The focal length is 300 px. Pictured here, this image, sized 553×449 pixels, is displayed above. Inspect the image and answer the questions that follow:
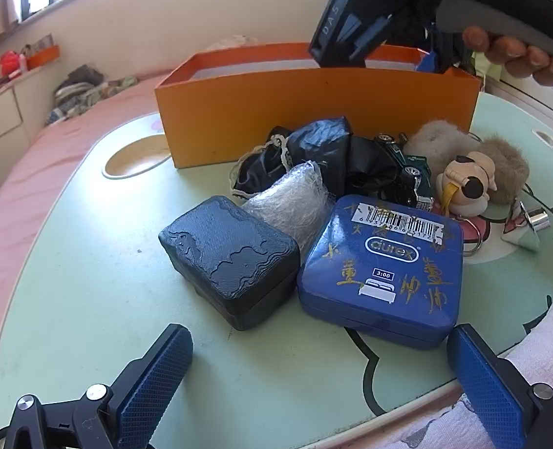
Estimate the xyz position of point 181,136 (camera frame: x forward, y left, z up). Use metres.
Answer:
(0.214, 0.072, 0.066)

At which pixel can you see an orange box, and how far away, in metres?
[320, 112], 0.194 metres

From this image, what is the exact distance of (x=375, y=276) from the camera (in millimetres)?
107

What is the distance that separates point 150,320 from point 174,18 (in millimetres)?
1333

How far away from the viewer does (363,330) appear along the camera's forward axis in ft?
0.363

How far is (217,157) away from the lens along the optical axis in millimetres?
227

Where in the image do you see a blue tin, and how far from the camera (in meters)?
(387, 265), 0.109 meters

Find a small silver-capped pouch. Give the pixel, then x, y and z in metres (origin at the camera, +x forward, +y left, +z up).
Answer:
(528, 229), at (0.126, -0.138, 0.000)

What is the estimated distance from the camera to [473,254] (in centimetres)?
13.7

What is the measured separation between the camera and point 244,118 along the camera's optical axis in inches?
7.93

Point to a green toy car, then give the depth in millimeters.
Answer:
[411,173], 146 millimeters

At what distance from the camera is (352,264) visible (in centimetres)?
11.2

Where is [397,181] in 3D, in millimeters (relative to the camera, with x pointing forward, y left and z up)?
(144, -60, 23)

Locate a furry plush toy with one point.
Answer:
(508,162)

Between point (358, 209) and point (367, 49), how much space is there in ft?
0.345

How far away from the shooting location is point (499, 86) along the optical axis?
808 mm

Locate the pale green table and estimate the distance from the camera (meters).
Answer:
(86, 299), 0.146 meters

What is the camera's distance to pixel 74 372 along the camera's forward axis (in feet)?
0.366

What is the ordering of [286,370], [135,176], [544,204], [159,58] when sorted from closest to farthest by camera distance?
[286,370], [544,204], [135,176], [159,58]

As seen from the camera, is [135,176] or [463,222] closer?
[463,222]

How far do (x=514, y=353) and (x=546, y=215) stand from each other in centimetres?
9.7

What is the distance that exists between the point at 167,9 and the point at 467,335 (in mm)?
1412
